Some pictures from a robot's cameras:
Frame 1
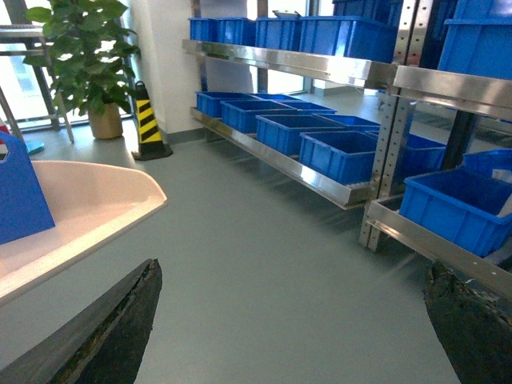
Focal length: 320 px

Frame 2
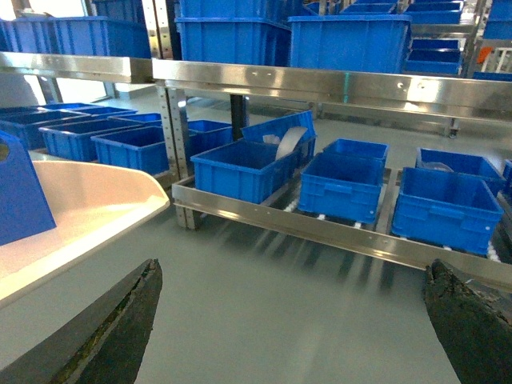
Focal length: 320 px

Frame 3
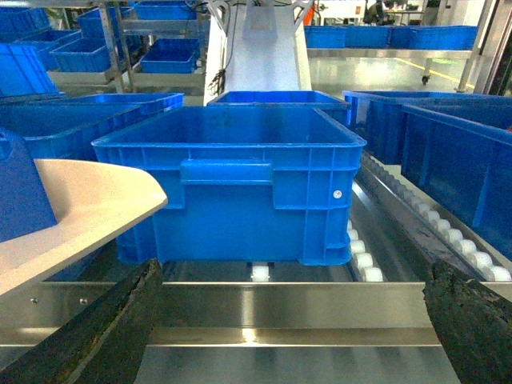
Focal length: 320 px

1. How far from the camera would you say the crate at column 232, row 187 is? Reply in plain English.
Roughly 38.0cm from the viewpoint.
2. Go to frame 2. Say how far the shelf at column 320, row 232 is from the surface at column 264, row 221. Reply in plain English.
Approximately 23.6cm.
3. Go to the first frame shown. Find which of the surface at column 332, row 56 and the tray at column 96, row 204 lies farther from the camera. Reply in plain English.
The surface at column 332, row 56.
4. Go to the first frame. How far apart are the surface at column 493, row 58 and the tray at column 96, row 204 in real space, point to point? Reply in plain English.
My estimate is 109.9cm.
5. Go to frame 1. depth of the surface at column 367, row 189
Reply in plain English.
About 150.2cm from the camera.
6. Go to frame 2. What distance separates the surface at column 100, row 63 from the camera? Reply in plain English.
Looks like 130.9cm.
